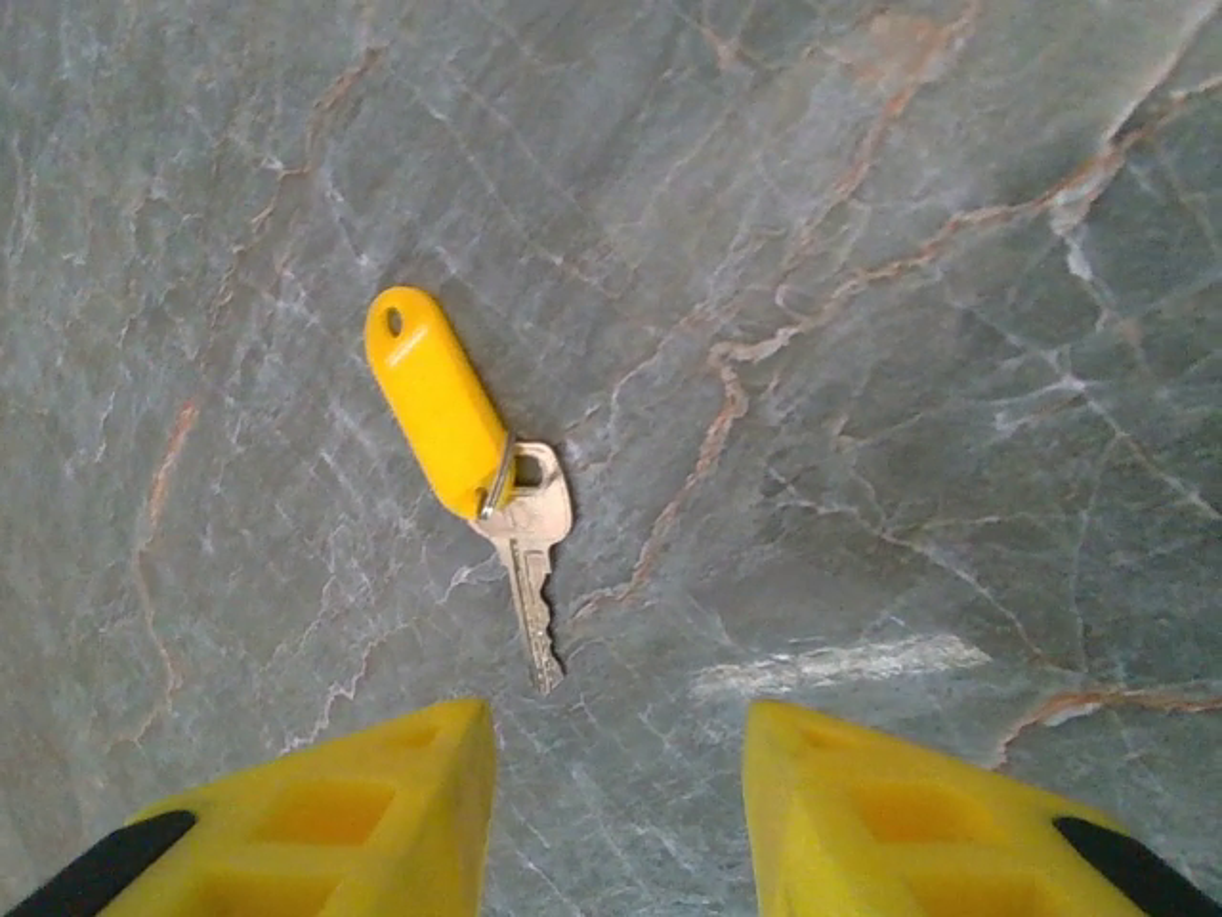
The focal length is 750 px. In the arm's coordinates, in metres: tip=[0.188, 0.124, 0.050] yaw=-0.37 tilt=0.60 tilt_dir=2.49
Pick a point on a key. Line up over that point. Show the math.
Key: pixel (529, 551)
Going straight down, the gripper lands at: (741, 615)
Gap right in the image ≈ -0.043 m
Gap up in the image ≈ 0.002 m
Image right, in the arm's axes = (cos(yaw), sin(yaw)) = (cos(-0.37), sin(-0.37)) = (0.932, -0.362)
Image up, in the arm's axes = (-sin(yaw), cos(yaw)) = (0.362, 0.932)
Move = gap right × image right + gap up × image up = -0.043 × (0.932, -0.362) + 0.002 × (0.362, 0.932) = (-0.039, 0.017) m
New position = tip + move = (0.188, 0.124) + (-0.039, 0.017) = (0.149, 0.141) m
Distance to move = √((-0.039)² + 0.017²) = 0.043 m
Lined up to begin with (within 0.02 m)? 0.043 ≥ 0.02, so no
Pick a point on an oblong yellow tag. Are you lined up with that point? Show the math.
Oblong yellow tag: pixel (434, 400)
Going straight down, the gripper lands at: (741, 615)
Gap right in the image ≈ -0.062 m
Gap up in the image ≈ 0.029 m
Image right, in the arm's axes = (cos(yaw), sin(yaw)) = (cos(-0.37), sin(-0.37)) = (0.932, -0.362)
Image up, in the arm's axes = (-sin(yaw), cos(yaw)) = (0.362, 0.932)
Move = gap right × image right + gap up × image up = -0.062 × (0.932, -0.362) + 0.029 × (0.362, 0.932) = (-0.047, 0.049) m
New position = tip + move = (0.188, 0.124) + (-0.047, 0.049) = (0.141, 0.173) m
Distance to move = √((-0.047)² + 0.049²) = 0.068 m
Lined up (within 0.02 m)? 0.068 ≥ 0.02, so no
